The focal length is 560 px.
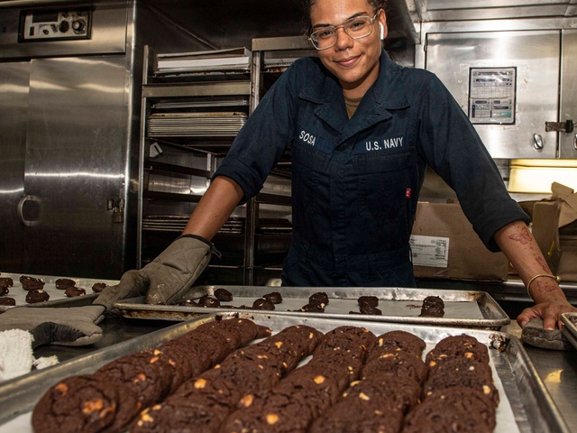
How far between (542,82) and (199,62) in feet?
8.49

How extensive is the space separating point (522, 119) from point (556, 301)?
2994mm

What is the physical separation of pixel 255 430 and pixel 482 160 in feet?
4.80

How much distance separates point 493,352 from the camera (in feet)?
4.30

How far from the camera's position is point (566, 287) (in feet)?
10.3

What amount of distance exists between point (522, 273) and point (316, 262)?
89 cm

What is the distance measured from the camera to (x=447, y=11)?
13.9ft

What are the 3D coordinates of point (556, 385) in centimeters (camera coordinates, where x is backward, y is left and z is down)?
(-109, -54, 34)

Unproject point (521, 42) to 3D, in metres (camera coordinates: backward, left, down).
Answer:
(-4.24, -1.82, -1.36)

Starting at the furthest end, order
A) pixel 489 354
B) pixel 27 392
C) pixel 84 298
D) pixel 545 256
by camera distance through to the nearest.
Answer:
pixel 545 256 > pixel 84 298 > pixel 489 354 > pixel 27 392

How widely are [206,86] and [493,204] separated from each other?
2565 mm

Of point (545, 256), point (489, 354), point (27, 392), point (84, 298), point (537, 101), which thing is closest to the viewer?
point (27, 392)

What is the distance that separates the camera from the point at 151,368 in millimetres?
1072

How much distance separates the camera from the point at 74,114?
14.5 ft

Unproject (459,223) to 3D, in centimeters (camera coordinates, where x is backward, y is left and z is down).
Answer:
(-333, -104, 4)

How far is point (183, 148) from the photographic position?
466cm

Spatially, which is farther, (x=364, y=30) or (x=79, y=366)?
(x=364, y=30)

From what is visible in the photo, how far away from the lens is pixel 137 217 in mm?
4243

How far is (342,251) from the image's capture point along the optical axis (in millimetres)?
2328

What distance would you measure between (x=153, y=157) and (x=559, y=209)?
285 cm

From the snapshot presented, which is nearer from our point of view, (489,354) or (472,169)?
(489,354)

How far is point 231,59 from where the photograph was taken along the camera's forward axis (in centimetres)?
386

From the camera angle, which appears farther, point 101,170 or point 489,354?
point 101,170
